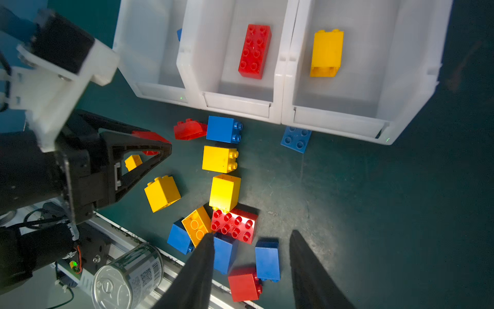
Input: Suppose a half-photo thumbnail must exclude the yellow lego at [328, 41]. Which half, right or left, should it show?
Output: left
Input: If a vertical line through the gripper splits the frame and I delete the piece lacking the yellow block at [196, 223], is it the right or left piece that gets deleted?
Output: right
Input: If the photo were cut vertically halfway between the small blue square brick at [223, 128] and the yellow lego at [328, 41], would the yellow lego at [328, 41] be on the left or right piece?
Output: right
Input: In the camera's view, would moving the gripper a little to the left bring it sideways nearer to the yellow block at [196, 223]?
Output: yes
